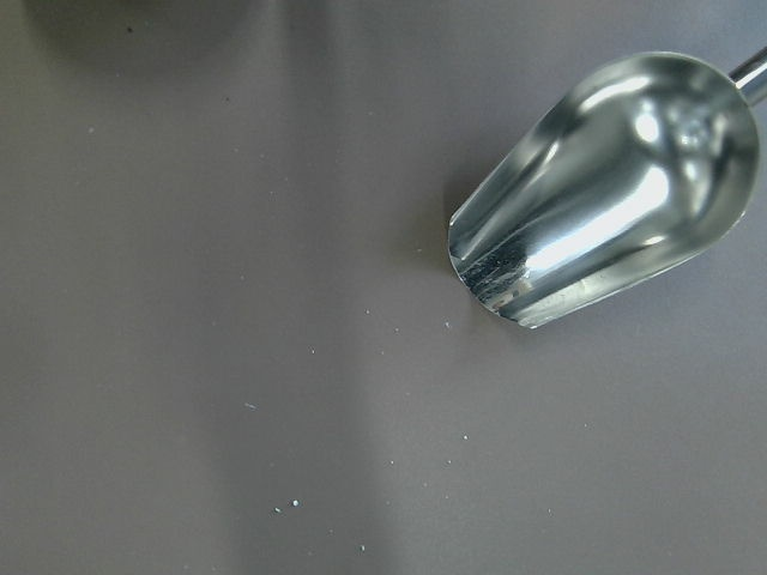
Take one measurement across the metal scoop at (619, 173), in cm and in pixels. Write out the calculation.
Real size ≈ 9.8 cm
Endpoints: (565, 94), (681, 263)
Apparent size = √((681 - 565)² + (263 - 94)²) = 205 px
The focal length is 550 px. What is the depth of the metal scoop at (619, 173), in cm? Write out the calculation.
Depth = focal length · real size / apparent size = 550 · 9.8 / 205 = 26.3 cm
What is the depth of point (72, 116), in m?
0.304
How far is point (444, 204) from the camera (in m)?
0.297
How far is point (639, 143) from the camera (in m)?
0.263
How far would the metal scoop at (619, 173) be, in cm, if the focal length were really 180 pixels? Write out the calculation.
Depth = focal length · real size / apparent size = 180 · 9.8 / 205 = 8.6 cm
